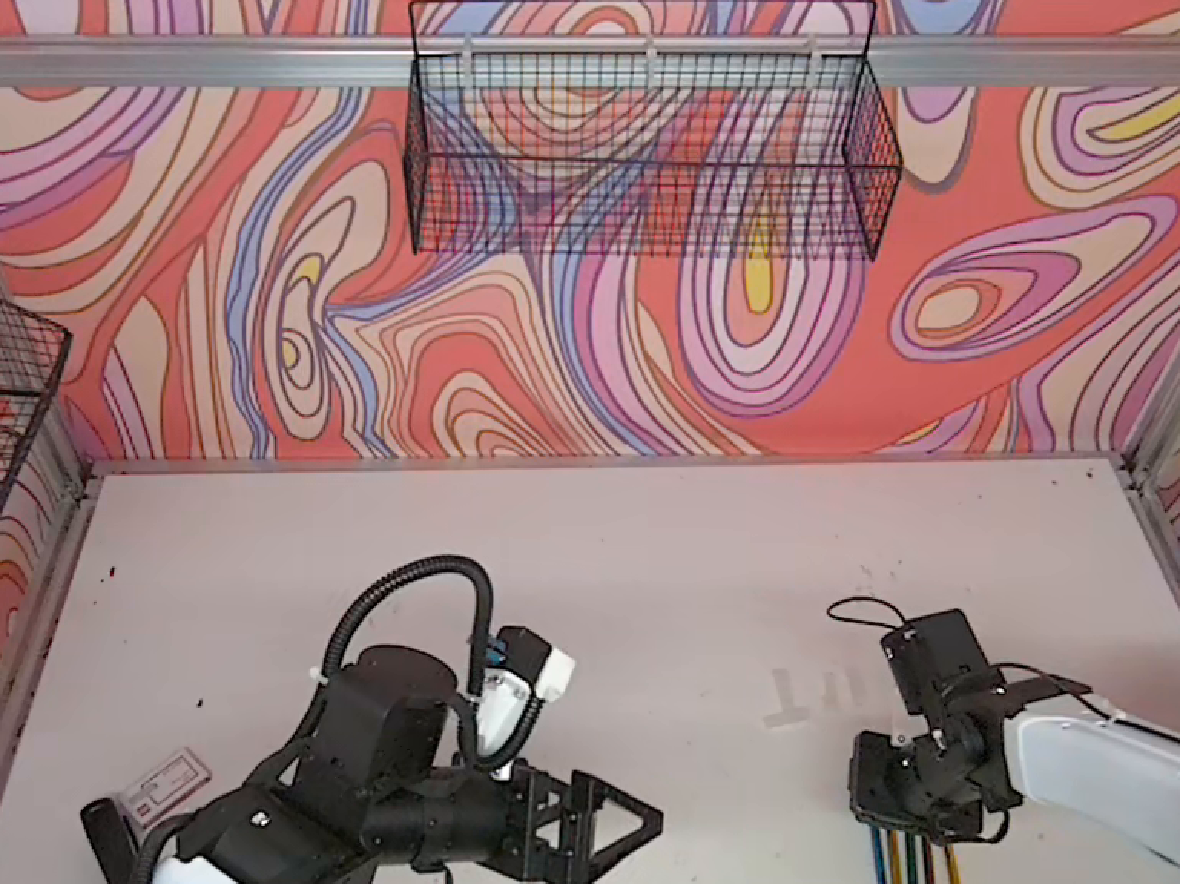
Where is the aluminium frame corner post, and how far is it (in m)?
(69, 455), 1.223 m
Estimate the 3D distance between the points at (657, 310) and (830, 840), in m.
0.539
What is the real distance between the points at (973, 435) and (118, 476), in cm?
95.3
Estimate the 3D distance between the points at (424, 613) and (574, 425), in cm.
68.1
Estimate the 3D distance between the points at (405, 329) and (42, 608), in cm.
47.2
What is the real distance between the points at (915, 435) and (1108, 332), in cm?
21.6
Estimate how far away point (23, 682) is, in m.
1.085
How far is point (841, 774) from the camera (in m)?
0.987
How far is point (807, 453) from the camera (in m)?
1.254
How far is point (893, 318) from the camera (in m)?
1.138
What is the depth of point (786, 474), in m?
1.235
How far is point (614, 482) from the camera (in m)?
1.252
